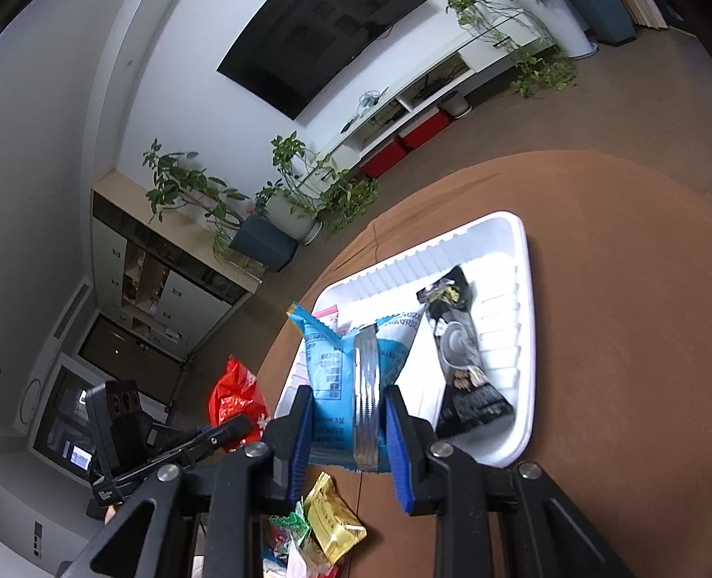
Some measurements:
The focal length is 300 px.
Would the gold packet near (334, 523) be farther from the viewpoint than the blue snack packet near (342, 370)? yep
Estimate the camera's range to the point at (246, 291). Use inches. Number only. 114.9
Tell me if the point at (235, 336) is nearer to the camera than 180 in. yep
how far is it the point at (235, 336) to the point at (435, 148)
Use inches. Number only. 89.9
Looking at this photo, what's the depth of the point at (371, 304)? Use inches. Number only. 13.9
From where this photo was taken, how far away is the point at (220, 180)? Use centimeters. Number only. 212.8
